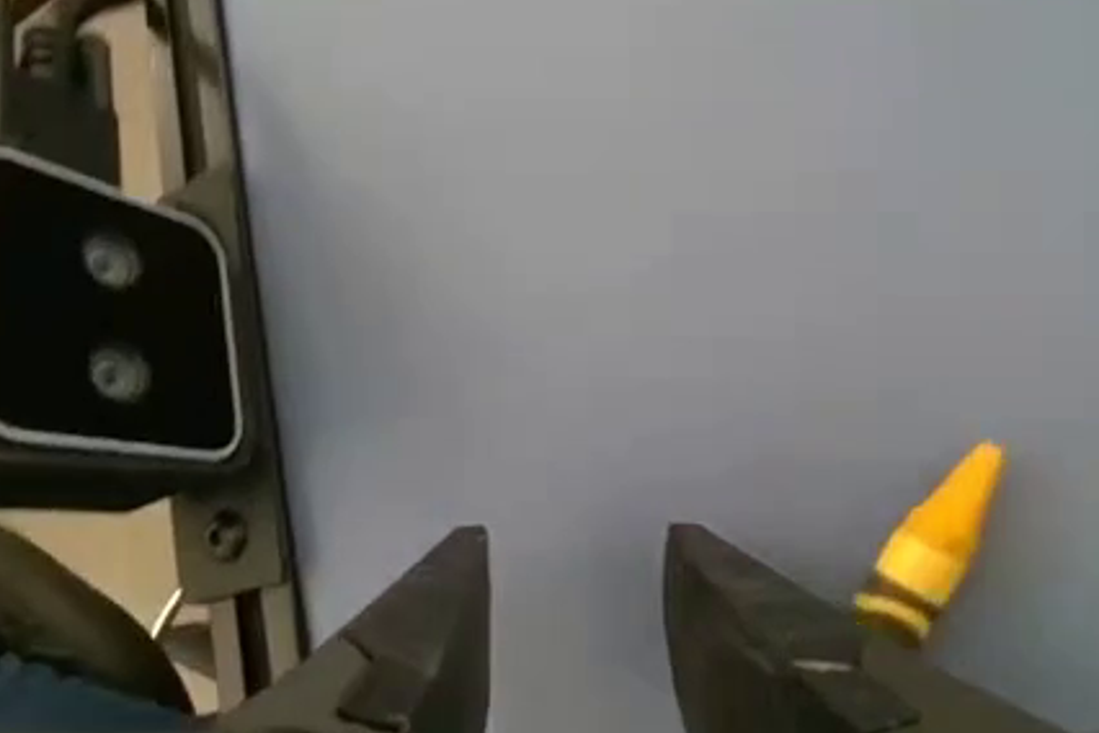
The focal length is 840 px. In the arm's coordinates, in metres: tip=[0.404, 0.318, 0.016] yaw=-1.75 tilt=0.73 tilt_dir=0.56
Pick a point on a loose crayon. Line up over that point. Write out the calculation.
Loose crayon: pixel (930, 545)
Where the gripper would land: (610, 566)
Offset right in the image ~ 0.040 m
Offset up in the image ~ 0.003 m
Image right, in the arm's axes = (cos(yaw), sin(yaw)) = (cos(-1.75), sin(-1.75)) = (-0.178, -0.984)
Image up, in the arm's axes = (-sin(yaw), cos(yaw)) = (0.984, -0.178)
Move = offset right * image right + offset up * image up = 0.040 * (-0.178, -0.984) + 0.003 * (0.984, -0.178) = (-0.004, -0.040) m
New position = tip + move = (0.404, 0.318) + (-0.004, -0.040) = (0.400, 0.278) m
Distance to move = sqrt((-0.004)**2 + (-0.040)**2) = 0.040 m
Lined up before the move (within 0.02 m)? 0.040 >= 0.02, so no
